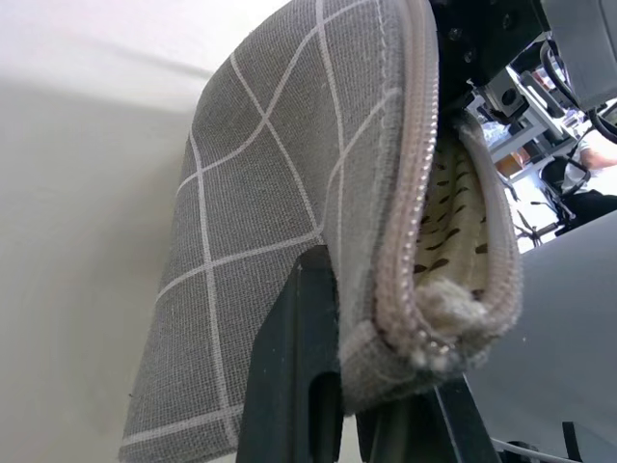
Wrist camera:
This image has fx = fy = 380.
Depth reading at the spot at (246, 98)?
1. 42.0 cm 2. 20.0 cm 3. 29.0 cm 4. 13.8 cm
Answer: 4
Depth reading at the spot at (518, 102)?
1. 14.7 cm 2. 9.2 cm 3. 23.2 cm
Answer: 1
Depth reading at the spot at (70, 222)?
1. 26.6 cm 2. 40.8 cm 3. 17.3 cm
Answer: 3
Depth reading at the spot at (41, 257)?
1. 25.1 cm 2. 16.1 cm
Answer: 2
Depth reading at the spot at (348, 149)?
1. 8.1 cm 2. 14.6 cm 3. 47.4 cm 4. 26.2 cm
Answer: 1
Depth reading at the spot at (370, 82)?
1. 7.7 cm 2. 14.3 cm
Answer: 1
